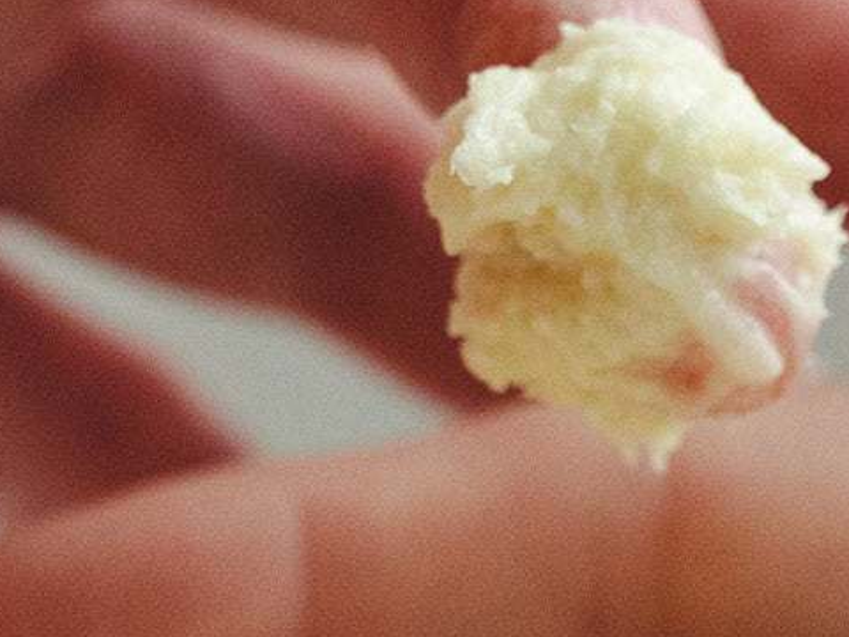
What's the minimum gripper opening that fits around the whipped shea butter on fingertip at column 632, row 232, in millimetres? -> 22 millimetres
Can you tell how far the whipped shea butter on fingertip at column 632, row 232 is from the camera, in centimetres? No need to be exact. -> 17 centimetres
